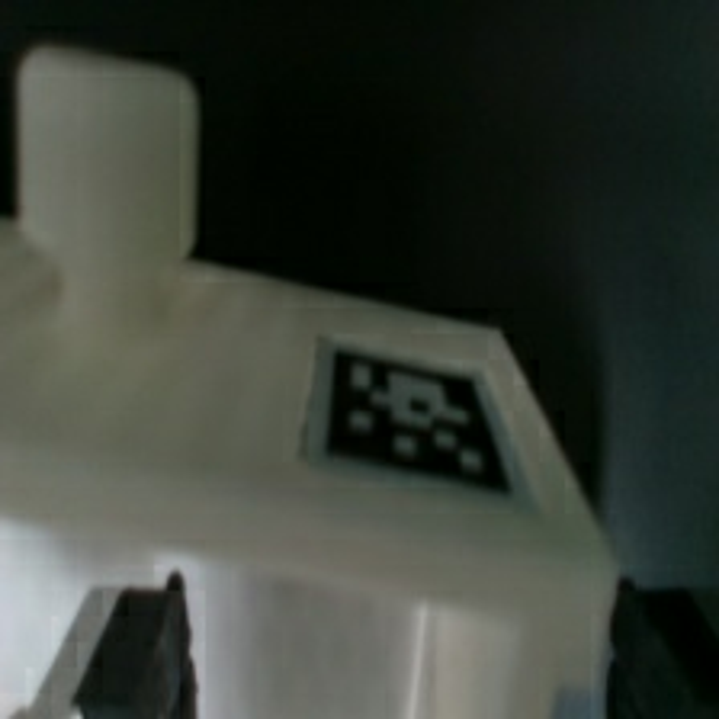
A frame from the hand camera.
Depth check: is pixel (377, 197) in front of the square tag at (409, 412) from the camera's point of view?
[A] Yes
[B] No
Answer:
B
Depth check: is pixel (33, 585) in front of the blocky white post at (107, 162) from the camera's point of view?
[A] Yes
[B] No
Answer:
B
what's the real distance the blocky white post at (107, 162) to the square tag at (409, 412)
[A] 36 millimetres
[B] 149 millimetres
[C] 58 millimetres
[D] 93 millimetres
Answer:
A
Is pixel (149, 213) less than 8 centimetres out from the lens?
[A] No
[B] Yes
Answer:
B
